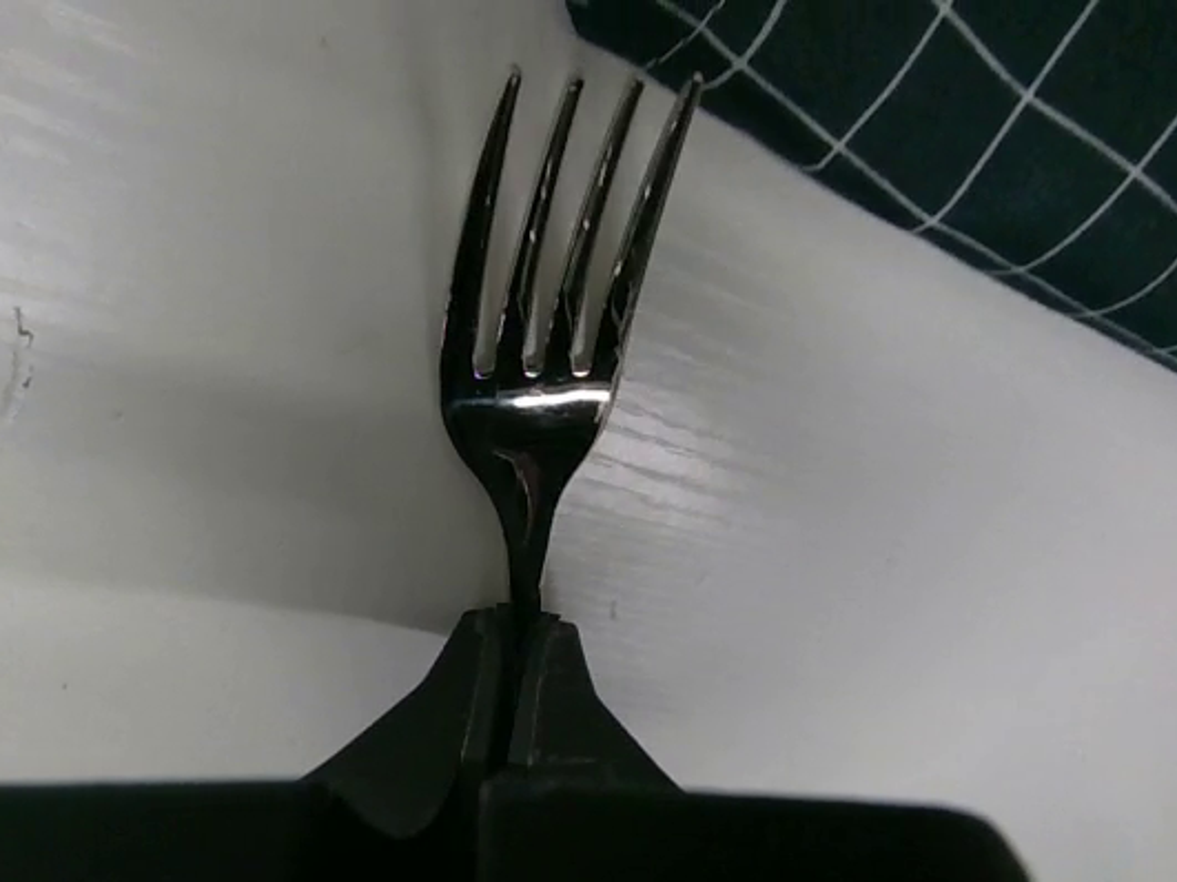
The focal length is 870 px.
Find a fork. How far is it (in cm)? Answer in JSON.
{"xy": [528, 415], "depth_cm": 12.3}
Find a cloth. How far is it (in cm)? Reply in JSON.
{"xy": [1069, 142], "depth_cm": 10.8}
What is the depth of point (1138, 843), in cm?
27.6
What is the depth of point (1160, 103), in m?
0.107
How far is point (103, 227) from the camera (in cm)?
9.9
